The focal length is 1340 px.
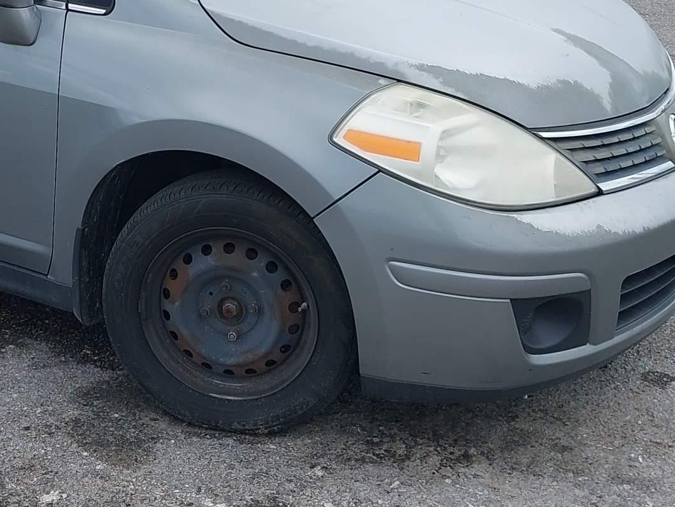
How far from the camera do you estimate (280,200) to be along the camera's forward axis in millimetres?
3226

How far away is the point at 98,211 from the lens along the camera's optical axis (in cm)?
347

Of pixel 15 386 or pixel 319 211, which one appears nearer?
pixel 319 211

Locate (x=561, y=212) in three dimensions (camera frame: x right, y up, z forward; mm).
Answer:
(510, 99, 3195)

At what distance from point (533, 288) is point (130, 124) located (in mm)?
1035

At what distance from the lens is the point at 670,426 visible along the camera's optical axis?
147 inches

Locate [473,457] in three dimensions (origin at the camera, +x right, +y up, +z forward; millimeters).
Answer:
(331, -504, 3510)

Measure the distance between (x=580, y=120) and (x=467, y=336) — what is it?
1.97 feet

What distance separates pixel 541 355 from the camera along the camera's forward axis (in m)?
3.28

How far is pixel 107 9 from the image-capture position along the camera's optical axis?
3.36m

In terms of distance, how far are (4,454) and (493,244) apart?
1.32 m

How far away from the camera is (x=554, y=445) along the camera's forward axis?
11.8 ft

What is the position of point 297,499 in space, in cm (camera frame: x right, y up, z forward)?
(-10, -58, 326)

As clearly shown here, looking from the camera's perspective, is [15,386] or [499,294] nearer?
[499,294]

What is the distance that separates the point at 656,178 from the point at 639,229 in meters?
0.22

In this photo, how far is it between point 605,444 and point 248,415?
92cm

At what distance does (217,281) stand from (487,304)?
0.68 m

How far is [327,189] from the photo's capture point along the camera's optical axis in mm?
3122

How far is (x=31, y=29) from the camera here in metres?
3.39

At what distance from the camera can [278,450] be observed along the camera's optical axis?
11.3 feet

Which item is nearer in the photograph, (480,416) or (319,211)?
(319,211)
